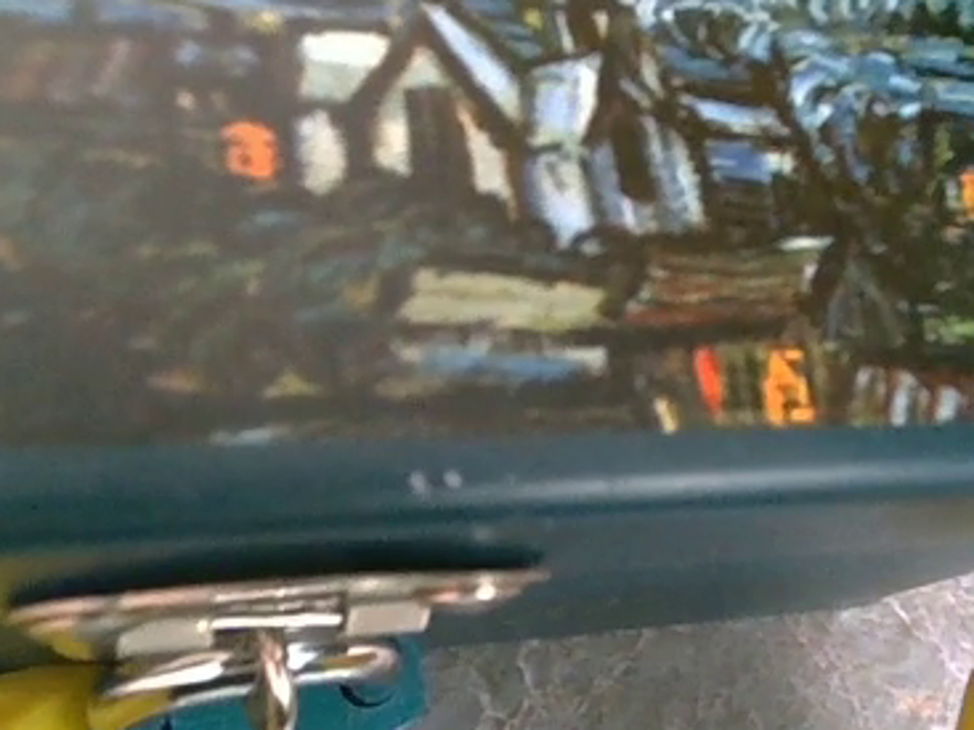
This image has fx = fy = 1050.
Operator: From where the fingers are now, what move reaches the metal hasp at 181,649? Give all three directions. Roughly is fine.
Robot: Left: 1in / up: 1in / back: 1in.
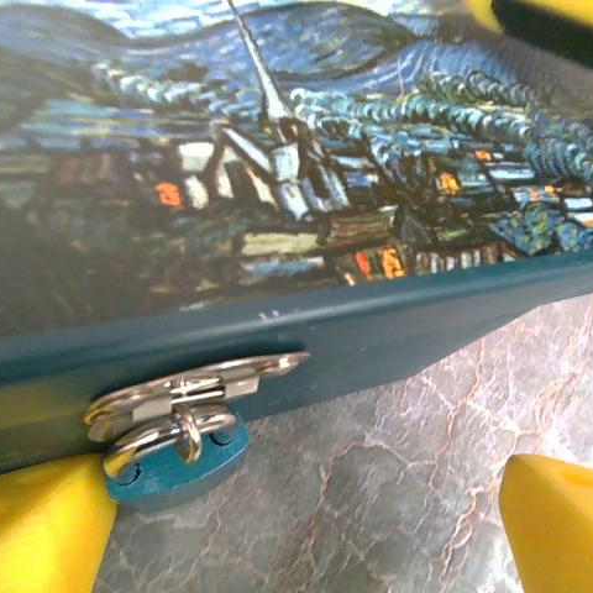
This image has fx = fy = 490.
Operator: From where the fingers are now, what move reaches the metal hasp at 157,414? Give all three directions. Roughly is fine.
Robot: Left: 1in / up: 1in / back: 1in.
